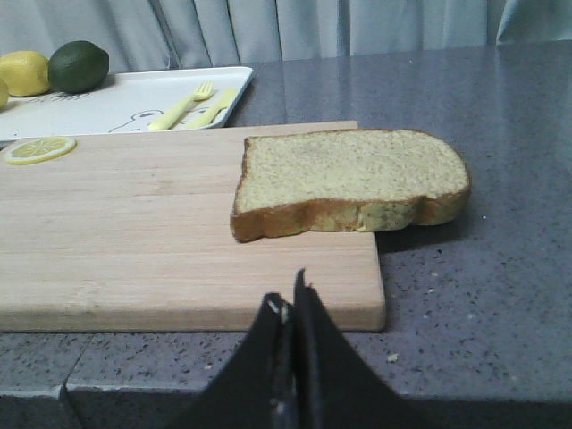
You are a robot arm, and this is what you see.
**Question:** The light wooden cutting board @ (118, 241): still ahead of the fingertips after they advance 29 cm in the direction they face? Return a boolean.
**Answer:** false

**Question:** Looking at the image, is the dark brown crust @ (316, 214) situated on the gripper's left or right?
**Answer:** right

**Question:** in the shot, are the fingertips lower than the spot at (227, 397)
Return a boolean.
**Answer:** false

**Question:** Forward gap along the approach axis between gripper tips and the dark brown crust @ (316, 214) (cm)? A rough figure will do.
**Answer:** 13 cm

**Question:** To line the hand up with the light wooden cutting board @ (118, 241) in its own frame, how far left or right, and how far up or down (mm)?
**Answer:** 100 mm left, then 40 mm down

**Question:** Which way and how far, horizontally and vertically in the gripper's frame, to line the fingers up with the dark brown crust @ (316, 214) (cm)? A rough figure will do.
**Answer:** 1 cm right, then 2 cm down

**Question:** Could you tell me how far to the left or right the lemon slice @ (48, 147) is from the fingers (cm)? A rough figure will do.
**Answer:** 21 cm left

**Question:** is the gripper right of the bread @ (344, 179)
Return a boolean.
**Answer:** false

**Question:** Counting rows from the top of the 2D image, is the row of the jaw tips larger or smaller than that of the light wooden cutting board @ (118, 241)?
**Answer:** larger

